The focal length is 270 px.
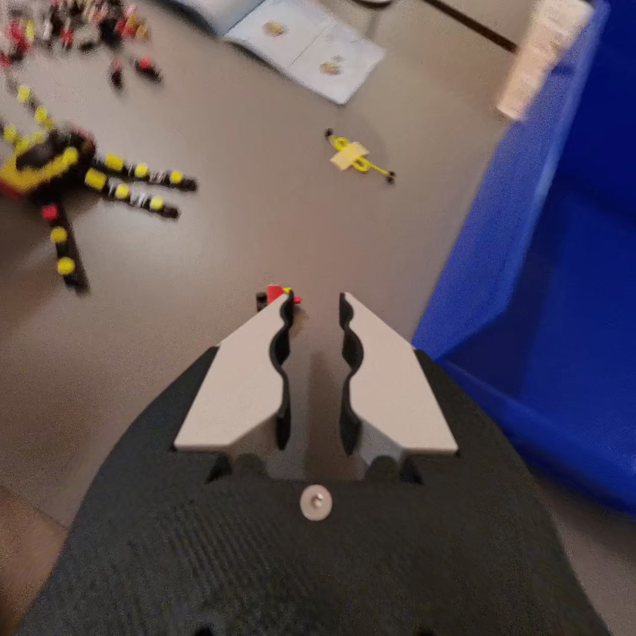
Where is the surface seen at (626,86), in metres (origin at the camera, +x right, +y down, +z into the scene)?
(0.240, -0.181, 0.208)

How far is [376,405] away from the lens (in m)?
0.073

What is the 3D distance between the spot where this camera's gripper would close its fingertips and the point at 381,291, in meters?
0.071

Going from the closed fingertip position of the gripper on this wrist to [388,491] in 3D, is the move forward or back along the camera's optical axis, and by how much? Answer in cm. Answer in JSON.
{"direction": "back", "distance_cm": 10.1}

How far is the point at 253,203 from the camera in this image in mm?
208

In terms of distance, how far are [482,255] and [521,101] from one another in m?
0.288

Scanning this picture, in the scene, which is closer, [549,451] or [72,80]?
[549,451]

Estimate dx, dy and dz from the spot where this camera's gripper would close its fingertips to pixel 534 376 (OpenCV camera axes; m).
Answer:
(0.164, 0.059, 0.049)

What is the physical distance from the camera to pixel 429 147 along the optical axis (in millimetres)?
254

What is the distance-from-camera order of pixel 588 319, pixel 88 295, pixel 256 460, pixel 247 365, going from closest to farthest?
pixel 256 460, pixel 247 365, pixel 88 295, pixel 588 319

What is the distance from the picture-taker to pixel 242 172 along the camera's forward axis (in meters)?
0.215

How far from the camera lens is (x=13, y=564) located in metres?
0.131

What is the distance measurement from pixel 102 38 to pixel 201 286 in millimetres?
240

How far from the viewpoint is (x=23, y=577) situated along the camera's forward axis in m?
0.130

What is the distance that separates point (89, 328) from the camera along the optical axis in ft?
0.542

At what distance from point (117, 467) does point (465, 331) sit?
0.119 meters

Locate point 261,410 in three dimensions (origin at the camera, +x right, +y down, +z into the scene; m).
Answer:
(-0.015, 0.025, 0.071)

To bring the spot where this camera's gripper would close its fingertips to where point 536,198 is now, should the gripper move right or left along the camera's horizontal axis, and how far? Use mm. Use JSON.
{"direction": "right", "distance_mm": 92}

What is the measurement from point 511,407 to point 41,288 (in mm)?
284

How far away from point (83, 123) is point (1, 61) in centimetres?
8.1

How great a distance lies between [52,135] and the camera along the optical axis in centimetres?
17.3

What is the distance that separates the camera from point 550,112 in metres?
0.150

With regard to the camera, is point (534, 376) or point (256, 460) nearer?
point (256, 460)

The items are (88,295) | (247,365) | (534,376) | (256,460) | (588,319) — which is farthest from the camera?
(588,319)

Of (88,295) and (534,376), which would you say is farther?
(534,376)

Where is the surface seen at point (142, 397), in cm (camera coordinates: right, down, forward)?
(-10.4, 4.7, 15.9)

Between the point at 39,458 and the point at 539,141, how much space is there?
1.047ft
